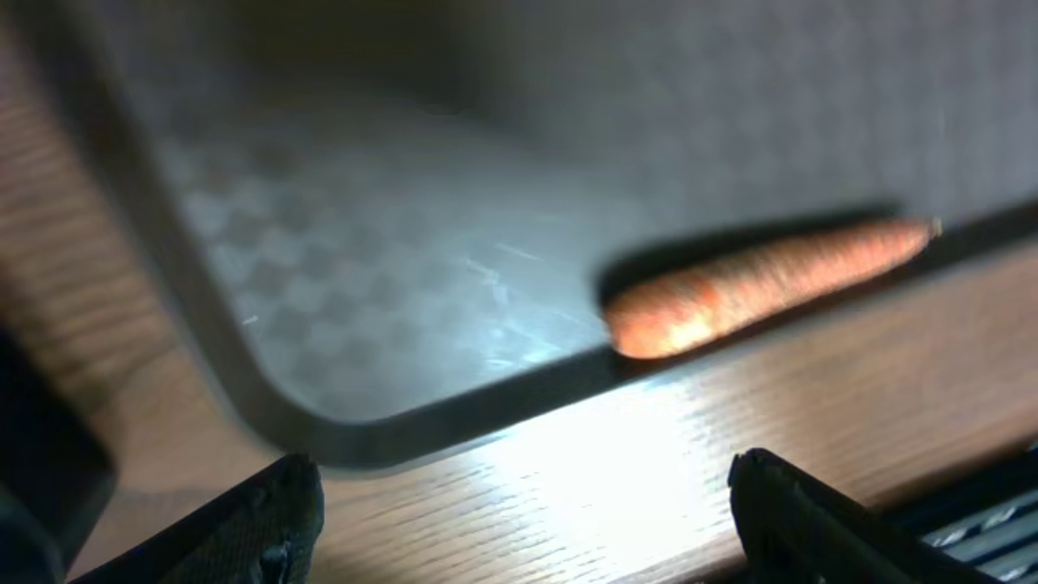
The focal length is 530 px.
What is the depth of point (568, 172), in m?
0.181
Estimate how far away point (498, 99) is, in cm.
17.0
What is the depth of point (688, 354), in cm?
20.2
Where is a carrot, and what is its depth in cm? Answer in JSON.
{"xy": [693, 305], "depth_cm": 18.0}
